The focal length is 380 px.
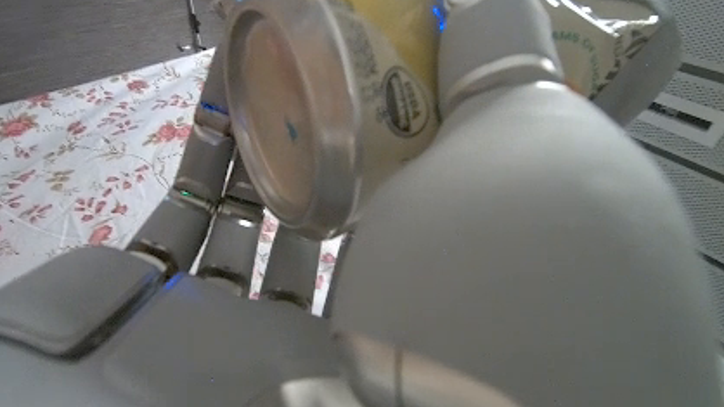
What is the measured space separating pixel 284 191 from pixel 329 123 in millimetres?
26

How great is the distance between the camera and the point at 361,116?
0.081 meters

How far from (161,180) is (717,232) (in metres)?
1.353

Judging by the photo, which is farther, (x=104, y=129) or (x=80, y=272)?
(x=104, y=129)

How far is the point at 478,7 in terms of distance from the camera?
0.285ft

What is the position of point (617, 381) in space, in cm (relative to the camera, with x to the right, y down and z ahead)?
(2.7, 1.8, 4.6)

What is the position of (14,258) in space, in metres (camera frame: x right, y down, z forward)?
(-0.529, 0.078, 0.513)

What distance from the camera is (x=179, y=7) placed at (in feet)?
6.145

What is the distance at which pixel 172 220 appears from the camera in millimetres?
103

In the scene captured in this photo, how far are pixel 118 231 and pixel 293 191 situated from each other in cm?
60.9

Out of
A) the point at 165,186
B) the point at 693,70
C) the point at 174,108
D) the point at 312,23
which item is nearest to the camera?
the point at 312,23

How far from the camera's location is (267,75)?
9.3cm

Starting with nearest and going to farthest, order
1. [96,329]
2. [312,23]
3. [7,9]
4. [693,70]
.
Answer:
1. [96,329]
2. [312,23]
3. [693,70]
4. [7,9]

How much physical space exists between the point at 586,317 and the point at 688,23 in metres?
1.319

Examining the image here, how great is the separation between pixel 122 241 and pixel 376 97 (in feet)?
2.014

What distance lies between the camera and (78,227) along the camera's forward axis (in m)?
0.569

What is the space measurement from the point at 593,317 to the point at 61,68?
6.971ft

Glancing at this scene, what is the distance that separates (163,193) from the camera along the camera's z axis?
645 millimetres

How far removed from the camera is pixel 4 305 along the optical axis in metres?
0.052

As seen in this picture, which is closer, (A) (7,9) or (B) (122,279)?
(B) (122,279)

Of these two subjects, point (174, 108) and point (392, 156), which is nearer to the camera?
point (392, 156)

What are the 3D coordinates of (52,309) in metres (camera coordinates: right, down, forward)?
(-0.049, 0.016, 0.054)

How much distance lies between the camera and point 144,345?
56 mm
